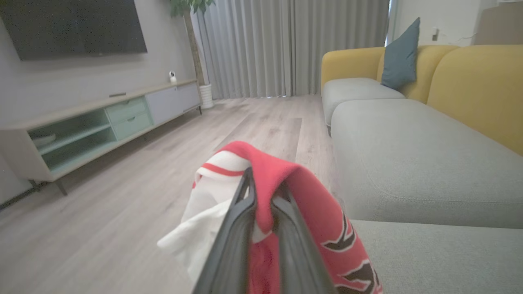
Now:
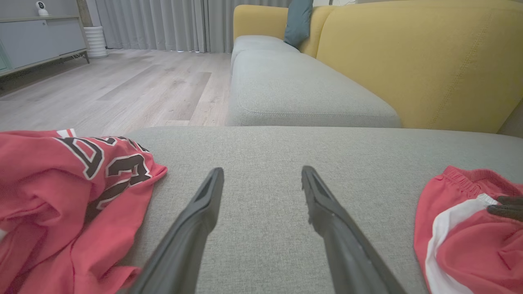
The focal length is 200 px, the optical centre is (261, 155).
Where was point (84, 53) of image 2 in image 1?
[198, 107]
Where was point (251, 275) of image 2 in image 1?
out of view
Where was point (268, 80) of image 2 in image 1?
[397, 151]
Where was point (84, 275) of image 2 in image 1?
out of view
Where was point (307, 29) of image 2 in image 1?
[413, 73]
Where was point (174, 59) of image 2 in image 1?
[266, 106]
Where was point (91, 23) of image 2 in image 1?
[204, 83]
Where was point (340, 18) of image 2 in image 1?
[463, 64]
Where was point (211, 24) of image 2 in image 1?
[298, 70]
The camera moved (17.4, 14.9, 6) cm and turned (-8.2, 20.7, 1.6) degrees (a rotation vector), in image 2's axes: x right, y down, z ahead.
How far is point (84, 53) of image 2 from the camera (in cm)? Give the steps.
Same point in image 1: (198, 107)
Lens distortion: too large to triangulate
Estimated depth ≈ 226.1 cm
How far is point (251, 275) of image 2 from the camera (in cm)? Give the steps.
Same point in image 1: out of view, so can't triangulate
Estimated depth ≈ 17.5 cm
